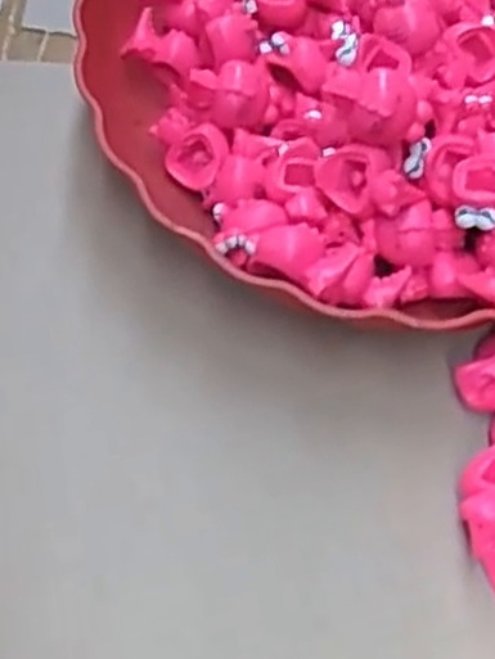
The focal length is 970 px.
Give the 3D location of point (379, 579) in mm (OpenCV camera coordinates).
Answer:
(43, 79, 323)

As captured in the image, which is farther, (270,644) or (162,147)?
(162,147)

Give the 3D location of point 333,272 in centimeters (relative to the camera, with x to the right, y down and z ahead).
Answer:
(2.8, -1.9, 31.7)

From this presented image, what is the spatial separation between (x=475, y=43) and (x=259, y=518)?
0.647 feet

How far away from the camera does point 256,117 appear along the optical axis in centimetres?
36.3

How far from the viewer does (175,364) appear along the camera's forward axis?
1.159 feet

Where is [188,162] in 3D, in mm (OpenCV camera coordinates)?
(-23, -65, 372)

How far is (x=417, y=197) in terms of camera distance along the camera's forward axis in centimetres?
33.0

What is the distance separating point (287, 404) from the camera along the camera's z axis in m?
0.349

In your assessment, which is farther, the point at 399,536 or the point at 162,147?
the point at 162,147

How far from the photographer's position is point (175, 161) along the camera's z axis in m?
0.370

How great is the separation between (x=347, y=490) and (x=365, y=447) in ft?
0.053

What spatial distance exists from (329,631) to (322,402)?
0.247 feet

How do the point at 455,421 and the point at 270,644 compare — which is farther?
the point at 455,421

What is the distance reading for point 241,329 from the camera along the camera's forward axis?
357 millimetres

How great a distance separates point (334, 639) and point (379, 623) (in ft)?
0.049

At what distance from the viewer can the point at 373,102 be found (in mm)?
318

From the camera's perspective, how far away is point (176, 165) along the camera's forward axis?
0.371 metres

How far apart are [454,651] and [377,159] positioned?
15.9 centimetres

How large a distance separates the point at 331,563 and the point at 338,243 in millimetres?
108

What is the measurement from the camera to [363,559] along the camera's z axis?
0.327 m
